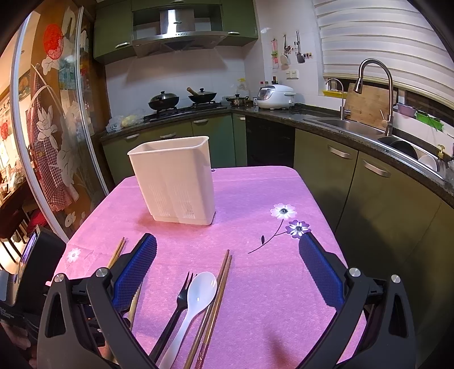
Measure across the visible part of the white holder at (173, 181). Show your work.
True size: about 16.4 cm
Edge pixels: (167, 139), (175, 223)
Apparent size = sqrt((175 - 167)^2 + (223 - 139)^2) = 84 px
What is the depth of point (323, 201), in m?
0.788
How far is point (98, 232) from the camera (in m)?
0.322
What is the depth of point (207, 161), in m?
0.286
